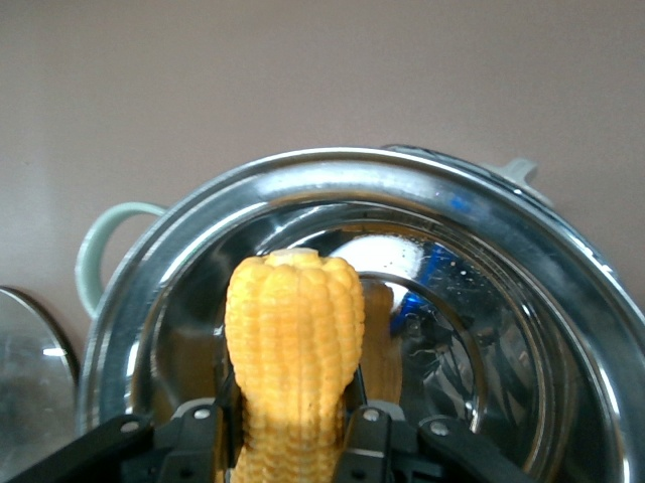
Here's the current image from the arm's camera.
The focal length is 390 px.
Fingertips to the corn at pixel column 294, row 333, what's the distance?
A) 5.1cm
B) 1.1cm
C) 2.4cm
=> A) 5.1cm
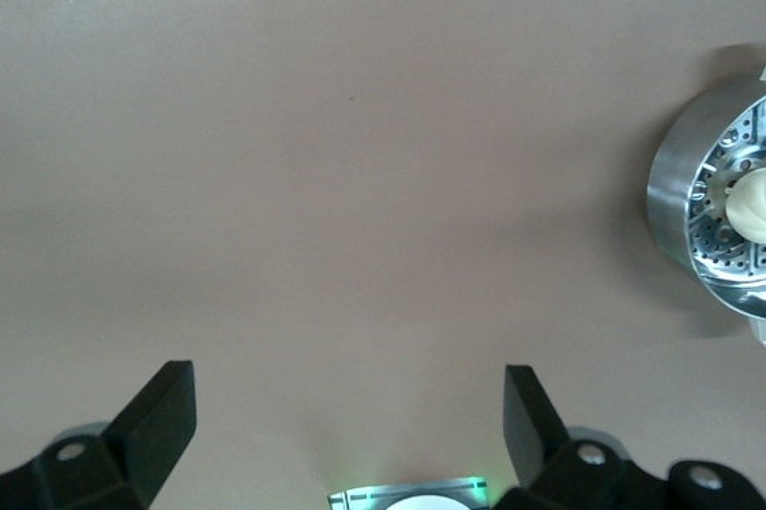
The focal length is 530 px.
Fingertips to the steamer bowl at pixel column 673, row 197, what's the distance?
A) 43.7cm
B) 25.5cm
=> A) 43.7cm
